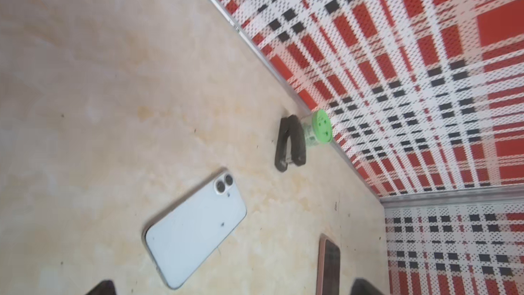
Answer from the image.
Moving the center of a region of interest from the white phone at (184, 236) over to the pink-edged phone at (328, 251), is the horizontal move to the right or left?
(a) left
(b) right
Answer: b
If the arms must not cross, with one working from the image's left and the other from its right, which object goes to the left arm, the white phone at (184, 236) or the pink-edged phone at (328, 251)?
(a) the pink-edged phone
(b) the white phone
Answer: b
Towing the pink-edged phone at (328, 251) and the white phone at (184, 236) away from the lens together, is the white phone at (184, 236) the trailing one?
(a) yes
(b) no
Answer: a
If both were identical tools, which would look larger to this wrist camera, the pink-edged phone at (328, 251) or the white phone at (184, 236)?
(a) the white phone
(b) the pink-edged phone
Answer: a
